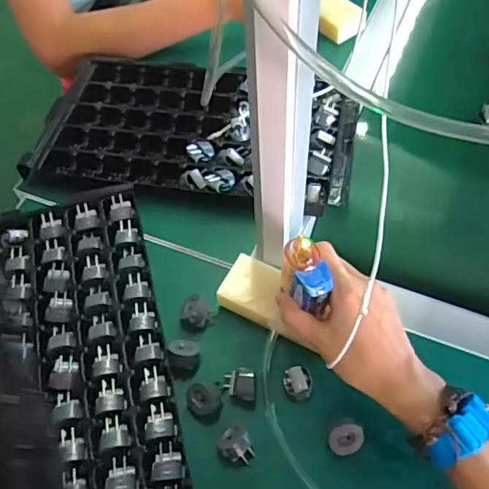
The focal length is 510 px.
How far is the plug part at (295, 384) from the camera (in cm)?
45.0
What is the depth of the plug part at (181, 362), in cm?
46.4
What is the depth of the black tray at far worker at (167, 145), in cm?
60.2
